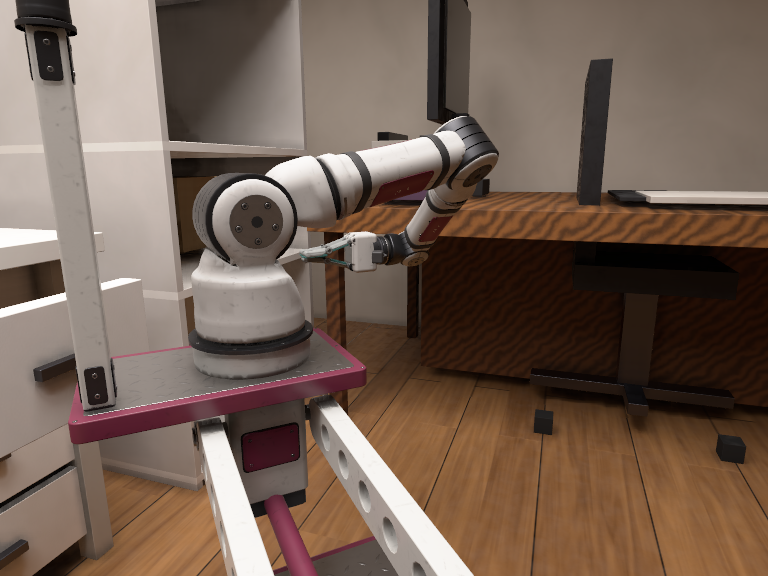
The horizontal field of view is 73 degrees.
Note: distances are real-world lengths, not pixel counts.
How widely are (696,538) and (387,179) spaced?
46.51 inches

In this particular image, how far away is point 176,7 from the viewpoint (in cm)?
193.0

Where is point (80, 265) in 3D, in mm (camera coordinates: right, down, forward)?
(-317, -24, 538)

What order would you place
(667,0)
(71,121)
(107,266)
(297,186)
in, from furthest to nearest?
1. (667,0)
2. (107,266)
3. (297,186)
4. (71,121)

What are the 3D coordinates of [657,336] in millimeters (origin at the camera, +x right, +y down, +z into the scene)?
(982, 174, 1847)

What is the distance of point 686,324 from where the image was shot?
1808mm

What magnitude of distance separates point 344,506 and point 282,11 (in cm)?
162.8

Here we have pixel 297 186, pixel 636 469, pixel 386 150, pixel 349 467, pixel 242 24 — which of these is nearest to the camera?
pixel 349 467

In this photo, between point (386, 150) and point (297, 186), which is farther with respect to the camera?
point (386, 150)

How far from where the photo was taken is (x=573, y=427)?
69.91 inches

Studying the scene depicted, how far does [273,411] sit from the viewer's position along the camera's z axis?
2.226 feet

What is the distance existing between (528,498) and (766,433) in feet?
3.130

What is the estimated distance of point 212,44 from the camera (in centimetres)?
191.5

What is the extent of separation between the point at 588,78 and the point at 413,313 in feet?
4.692

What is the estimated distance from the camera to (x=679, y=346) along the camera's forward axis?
1.831 m

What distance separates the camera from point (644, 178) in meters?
2.370

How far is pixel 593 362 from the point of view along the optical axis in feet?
6.365

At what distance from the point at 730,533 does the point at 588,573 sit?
415 millimetres

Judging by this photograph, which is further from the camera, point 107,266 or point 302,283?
point 302,283

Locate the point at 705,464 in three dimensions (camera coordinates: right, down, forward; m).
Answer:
(0.969, 0.532, 1.551)

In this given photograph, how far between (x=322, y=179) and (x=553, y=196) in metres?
1.592

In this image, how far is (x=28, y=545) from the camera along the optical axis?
101.9cm
